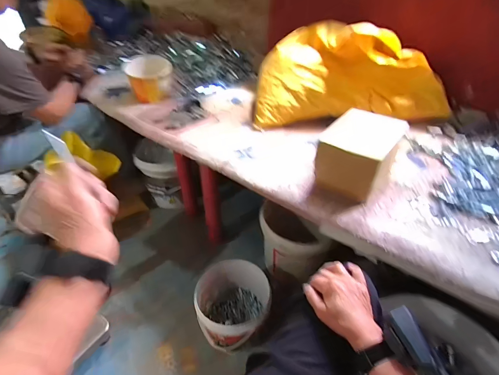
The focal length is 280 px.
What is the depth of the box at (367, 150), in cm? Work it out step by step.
Edge pixels: (374, 113), (336, 193)
Physical size ≈ 20.2 cm
Apparent size = √((374 − 336)² + (193 − 113)²) = 89 px
Depth = focal length × physical size ÷ apparent size = 280 × 20.2 ÷ 89 = 63.6 cm
